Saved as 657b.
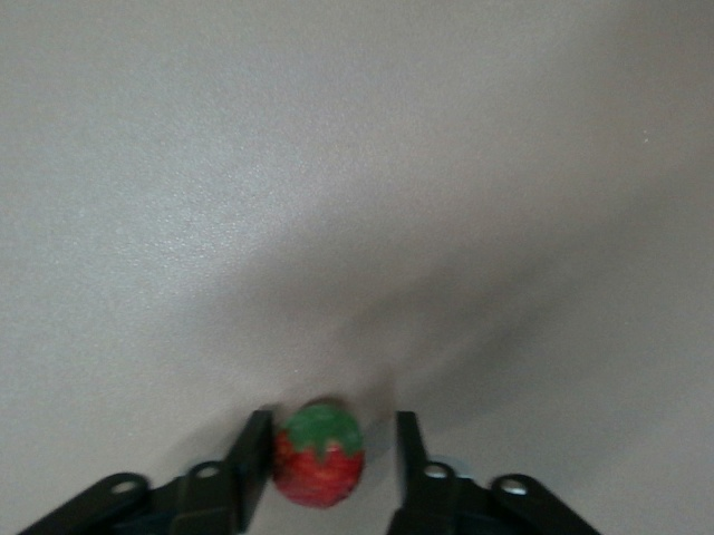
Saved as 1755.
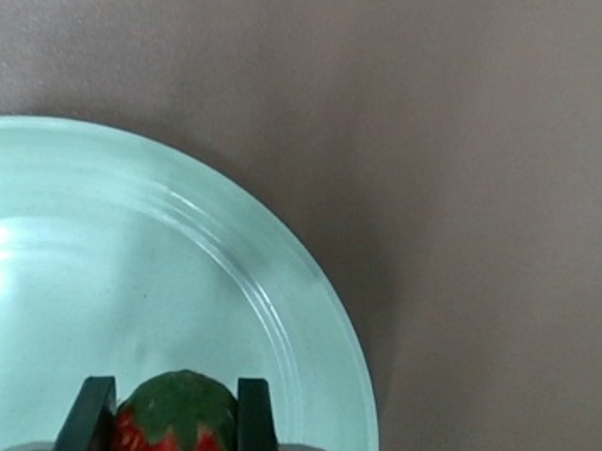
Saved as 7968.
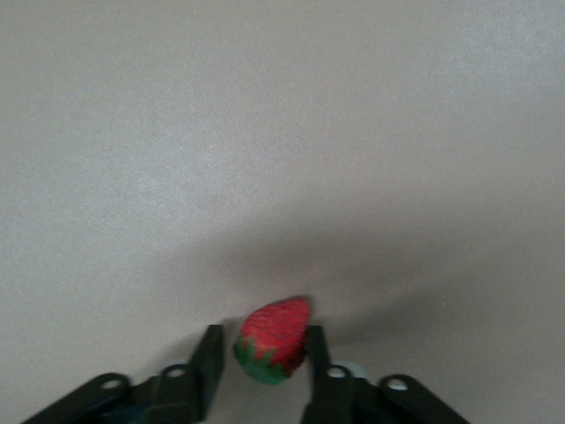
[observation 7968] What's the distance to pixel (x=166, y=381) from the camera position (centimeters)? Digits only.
11.2

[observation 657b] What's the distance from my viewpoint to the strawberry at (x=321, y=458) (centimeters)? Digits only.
13.9

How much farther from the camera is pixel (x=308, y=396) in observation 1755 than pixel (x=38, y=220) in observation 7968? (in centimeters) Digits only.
4.0

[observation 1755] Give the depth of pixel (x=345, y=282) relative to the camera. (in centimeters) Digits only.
21.2

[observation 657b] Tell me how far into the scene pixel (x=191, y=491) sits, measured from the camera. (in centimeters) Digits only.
10.6

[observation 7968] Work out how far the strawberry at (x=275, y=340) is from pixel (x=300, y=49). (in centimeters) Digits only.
13.6

